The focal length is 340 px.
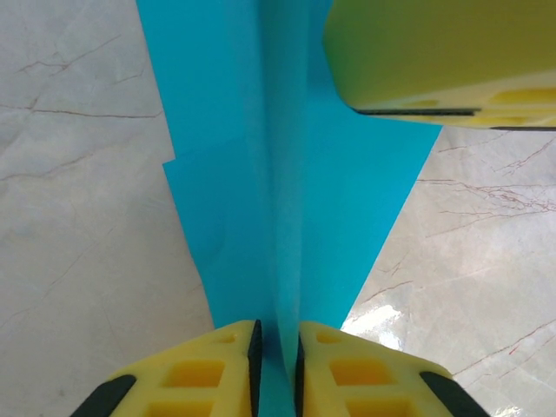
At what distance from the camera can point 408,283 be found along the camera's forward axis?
114mm

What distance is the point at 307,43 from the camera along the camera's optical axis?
10.5 cm

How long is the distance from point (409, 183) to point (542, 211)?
0.059m

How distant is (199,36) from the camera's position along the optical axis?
0.097m

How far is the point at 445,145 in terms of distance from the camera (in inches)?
4.67

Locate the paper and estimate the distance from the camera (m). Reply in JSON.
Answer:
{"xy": [226, 156], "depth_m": 0.099}

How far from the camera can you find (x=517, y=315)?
0.410ft

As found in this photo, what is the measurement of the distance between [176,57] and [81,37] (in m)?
0.025

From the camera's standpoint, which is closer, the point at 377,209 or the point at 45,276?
the point at 45,276

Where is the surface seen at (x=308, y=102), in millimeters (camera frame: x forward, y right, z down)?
(106, 11, -34)

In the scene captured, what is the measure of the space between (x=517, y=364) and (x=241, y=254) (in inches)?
4.39

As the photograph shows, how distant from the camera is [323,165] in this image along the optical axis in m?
0.108

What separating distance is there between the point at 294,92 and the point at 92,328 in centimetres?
8.9

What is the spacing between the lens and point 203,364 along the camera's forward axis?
0.226ft

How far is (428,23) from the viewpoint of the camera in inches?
1.50

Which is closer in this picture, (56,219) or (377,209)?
(56,219)

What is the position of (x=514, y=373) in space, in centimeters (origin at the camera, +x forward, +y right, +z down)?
(12.4, 8.9, 6.0)

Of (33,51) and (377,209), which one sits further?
(377,209)
